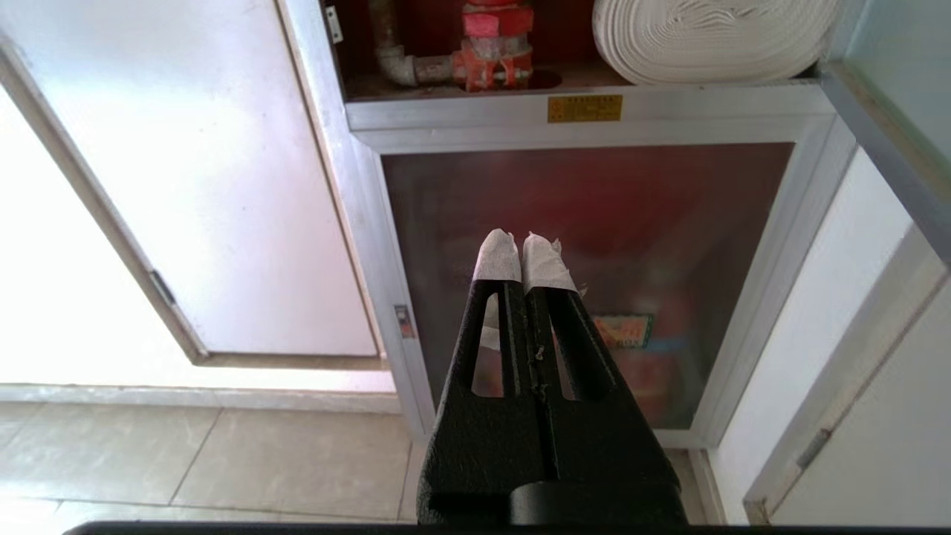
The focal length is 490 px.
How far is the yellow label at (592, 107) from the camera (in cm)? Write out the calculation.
Actual size ~ 9.2 cm
Opposite edges: (549, 109), (621, 107)
Size in pixels = sqrt((621 - 549)**2 + (109 - 107)**2) = 72 px
Distance from the camera = focal length * actual size / size in pixels = 490 * 9.2 / 72 = 62.6 cm
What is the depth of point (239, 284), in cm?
117.5
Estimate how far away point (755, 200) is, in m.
0.68
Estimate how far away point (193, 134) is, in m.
0.93
